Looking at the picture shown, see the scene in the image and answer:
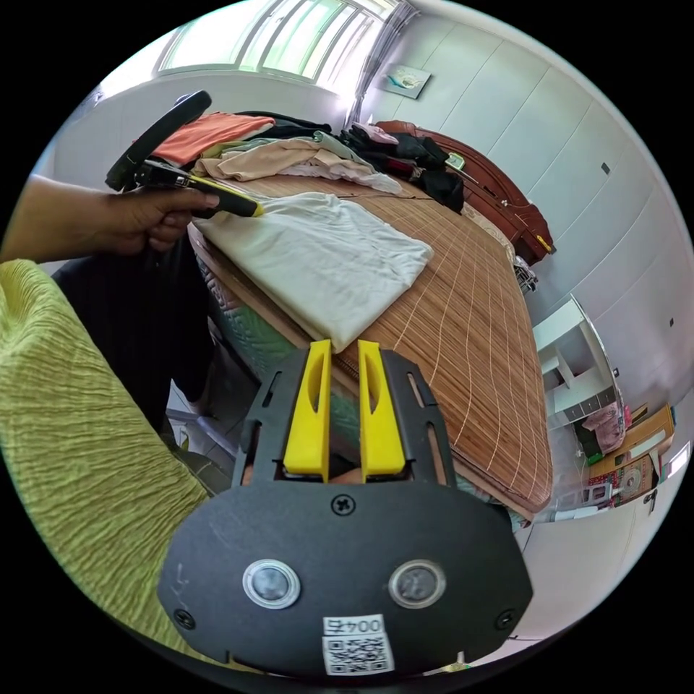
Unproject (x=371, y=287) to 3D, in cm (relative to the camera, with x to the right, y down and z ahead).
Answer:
(3.2, -9.5, 28.1)

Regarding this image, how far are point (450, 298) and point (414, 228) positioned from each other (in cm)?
35.1

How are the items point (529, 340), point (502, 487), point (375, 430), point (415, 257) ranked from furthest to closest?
point (529, 340), point (415, 257), point (502, 487), point (375, 430)

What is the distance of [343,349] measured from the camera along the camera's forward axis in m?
0.21

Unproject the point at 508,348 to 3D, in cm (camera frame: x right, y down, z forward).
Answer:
(42.6, -1.4, 44.3)

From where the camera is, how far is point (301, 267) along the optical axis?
240 mm

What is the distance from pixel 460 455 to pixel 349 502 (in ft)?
0.73

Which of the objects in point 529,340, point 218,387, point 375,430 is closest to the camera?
point 375,430

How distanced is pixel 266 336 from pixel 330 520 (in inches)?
9.25

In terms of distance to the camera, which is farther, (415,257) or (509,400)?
(415,257)

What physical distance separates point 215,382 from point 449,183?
7.239 ft

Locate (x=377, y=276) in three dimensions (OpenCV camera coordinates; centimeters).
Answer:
(4.6, -12.6, 31.6)

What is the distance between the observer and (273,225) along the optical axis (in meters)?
0.26

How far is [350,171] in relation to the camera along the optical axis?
0.62 metres

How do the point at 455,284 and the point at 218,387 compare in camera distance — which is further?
the point at 218,387

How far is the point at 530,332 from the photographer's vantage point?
600mm

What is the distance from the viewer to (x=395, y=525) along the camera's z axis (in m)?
0.04

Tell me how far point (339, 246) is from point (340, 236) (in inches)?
2.26

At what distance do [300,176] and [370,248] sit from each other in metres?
0.53

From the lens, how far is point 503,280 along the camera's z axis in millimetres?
790

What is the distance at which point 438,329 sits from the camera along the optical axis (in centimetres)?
33.4

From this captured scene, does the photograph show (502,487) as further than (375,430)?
Yes

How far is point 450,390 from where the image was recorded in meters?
0.24
